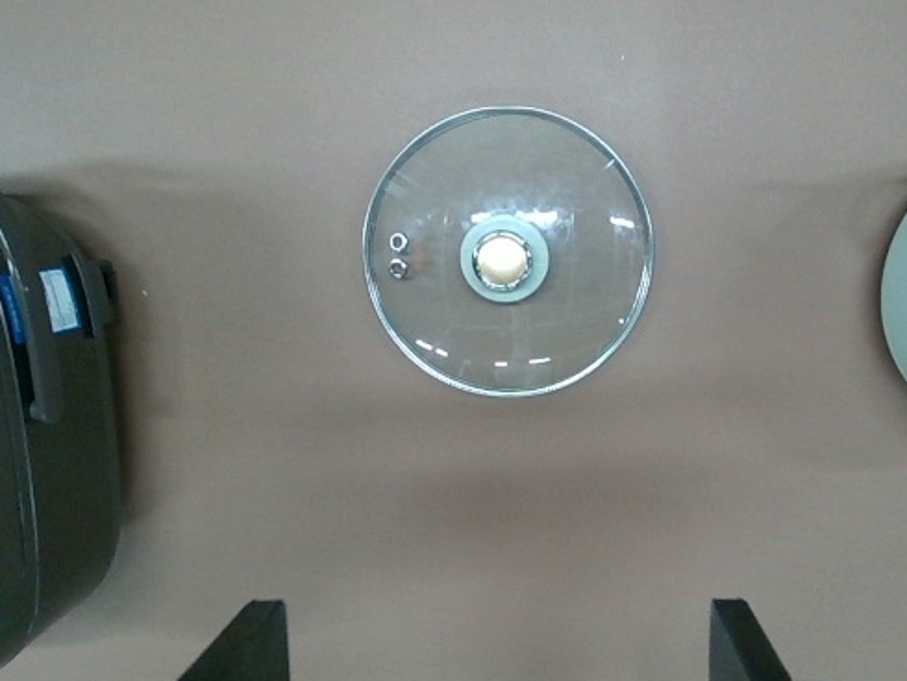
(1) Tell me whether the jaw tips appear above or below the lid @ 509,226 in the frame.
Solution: Below
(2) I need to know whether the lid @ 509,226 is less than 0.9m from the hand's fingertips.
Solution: Yep
